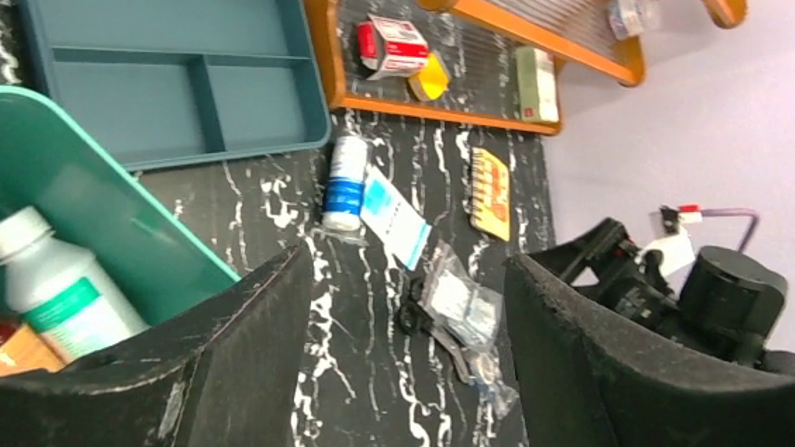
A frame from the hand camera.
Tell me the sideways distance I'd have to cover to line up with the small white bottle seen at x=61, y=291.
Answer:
left by 7.0 inches
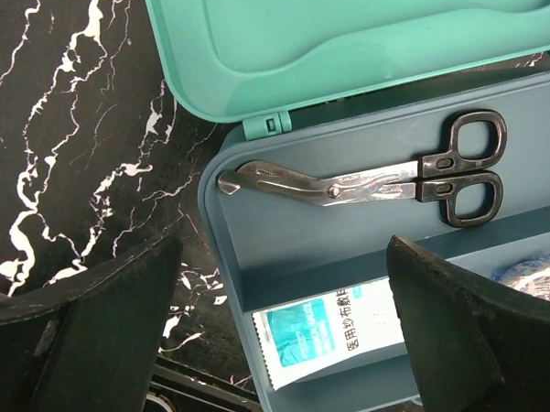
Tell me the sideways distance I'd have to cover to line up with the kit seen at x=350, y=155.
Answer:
right by 1.3 inches
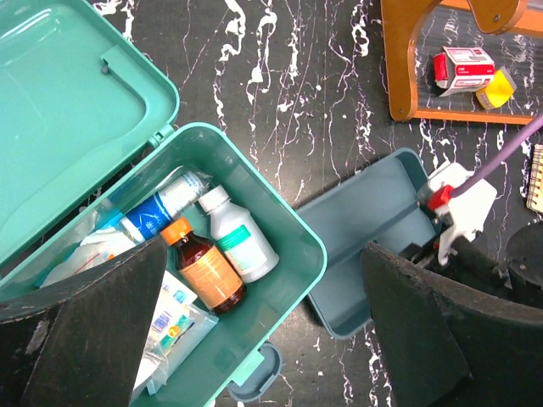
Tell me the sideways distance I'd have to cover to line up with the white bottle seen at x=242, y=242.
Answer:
left by 0.8 inches
